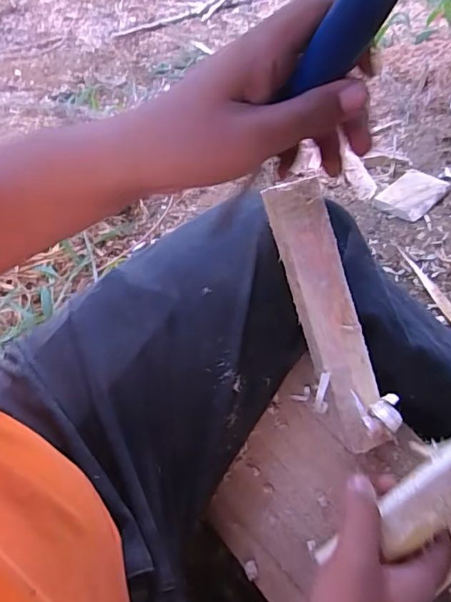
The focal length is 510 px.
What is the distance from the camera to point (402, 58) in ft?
4.54

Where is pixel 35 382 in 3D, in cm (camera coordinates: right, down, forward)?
(-14.9, 6.4, 40.6)

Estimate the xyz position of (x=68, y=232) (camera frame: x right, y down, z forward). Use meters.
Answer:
(-0.095, -0.041, 0.309)

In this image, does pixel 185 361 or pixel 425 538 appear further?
pixel 185 361

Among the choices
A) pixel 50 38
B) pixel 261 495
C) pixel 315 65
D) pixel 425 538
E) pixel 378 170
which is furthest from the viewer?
pixel 50 38

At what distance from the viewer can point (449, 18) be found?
1.91 m

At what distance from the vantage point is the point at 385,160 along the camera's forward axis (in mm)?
1194

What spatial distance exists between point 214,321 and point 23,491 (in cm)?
20.6

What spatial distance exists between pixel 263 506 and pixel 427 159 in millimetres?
1013

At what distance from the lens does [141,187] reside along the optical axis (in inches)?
11.16

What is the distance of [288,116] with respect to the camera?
25.0 centimetres

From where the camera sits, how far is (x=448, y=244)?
37.74 inches

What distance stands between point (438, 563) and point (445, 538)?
20 mm

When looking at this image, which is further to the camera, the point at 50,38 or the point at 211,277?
the point at 50,38

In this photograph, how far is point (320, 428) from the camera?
495 mm

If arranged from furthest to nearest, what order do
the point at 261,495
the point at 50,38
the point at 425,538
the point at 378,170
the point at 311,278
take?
the point at 50,38 → the point at 378,170 → the point at 261,495 → the point at 311,278 → the point at 425,538

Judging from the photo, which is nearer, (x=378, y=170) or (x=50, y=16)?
(x=378, y=170)

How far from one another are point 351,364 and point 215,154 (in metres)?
0.24

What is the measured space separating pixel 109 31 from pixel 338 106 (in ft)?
5.51

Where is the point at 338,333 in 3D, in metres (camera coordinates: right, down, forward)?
(0.095, 0.027, 0.429)

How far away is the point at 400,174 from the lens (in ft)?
3.80

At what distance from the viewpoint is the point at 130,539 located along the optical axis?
354 millimetres

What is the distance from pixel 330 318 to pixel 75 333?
212 mm
